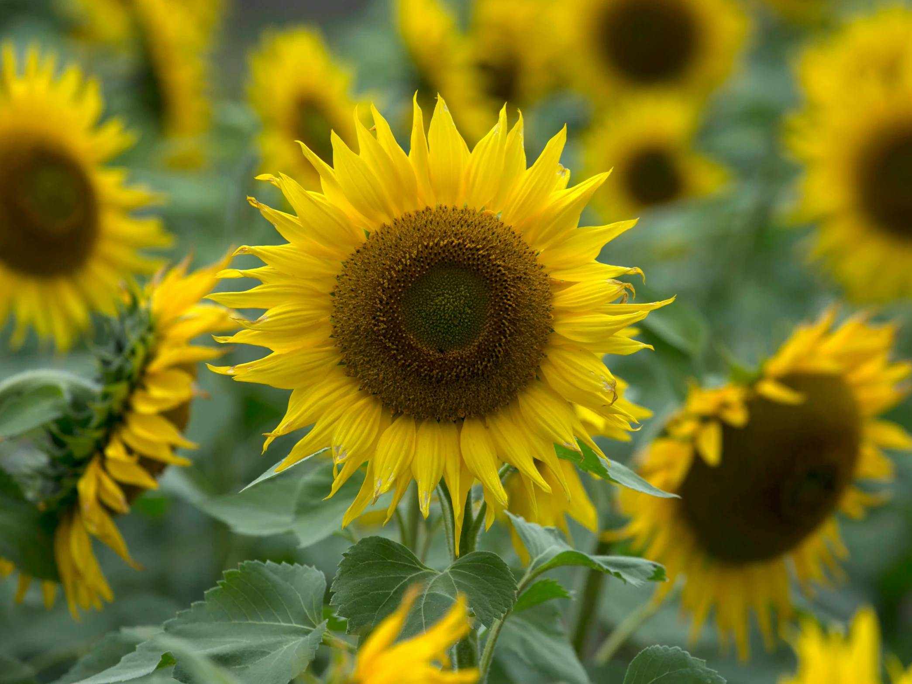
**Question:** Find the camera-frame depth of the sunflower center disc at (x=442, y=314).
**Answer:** 719 mm.

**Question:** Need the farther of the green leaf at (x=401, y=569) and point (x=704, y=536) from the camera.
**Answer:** Point (x=704, y=536) lies farther out.

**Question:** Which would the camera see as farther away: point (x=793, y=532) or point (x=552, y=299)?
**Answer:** I'd go with point (x=793, y=532).

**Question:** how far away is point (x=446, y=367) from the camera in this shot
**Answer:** Roughly 715 mm from the viewpoint.

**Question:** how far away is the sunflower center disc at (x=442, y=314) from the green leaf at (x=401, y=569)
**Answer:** About 122 mm.

